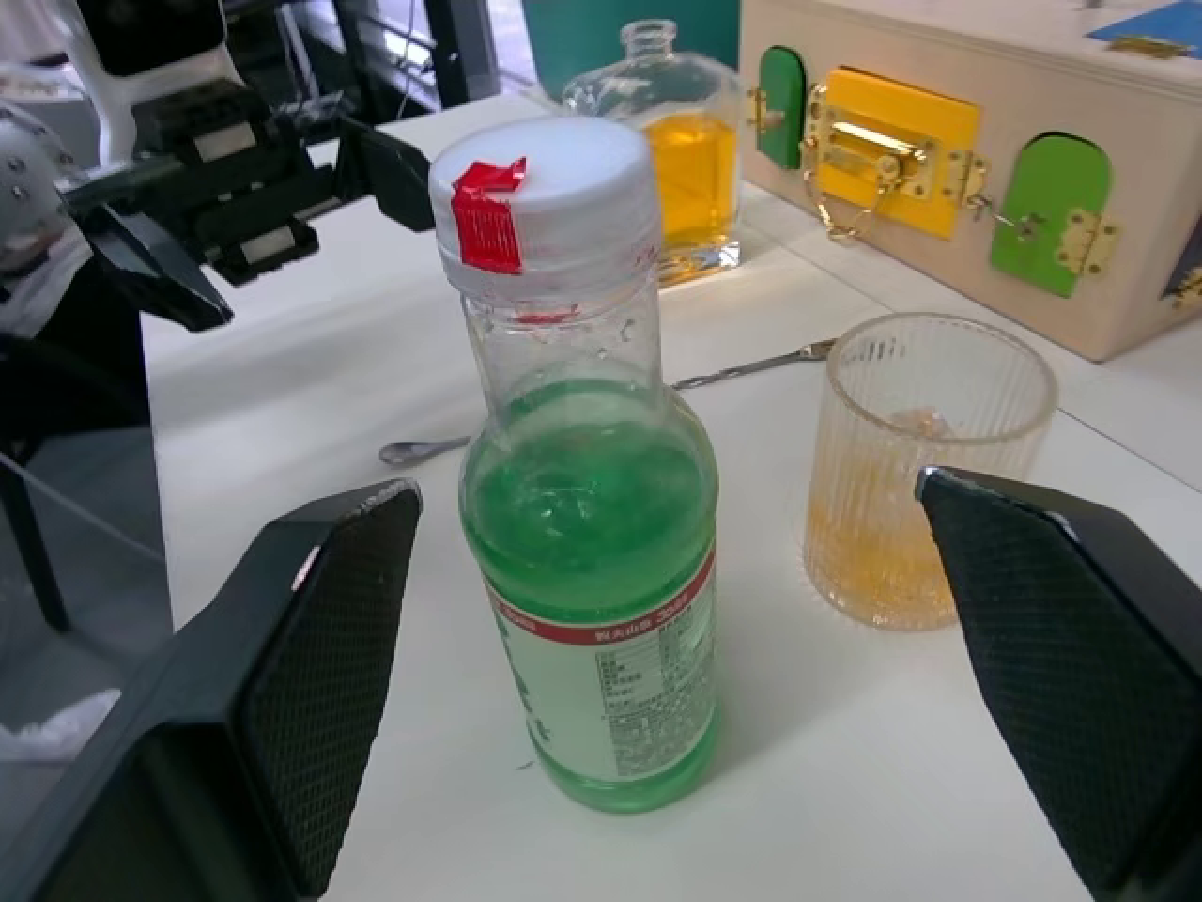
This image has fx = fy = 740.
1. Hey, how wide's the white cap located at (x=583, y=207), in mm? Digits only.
36
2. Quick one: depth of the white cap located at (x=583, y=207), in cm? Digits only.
11.3
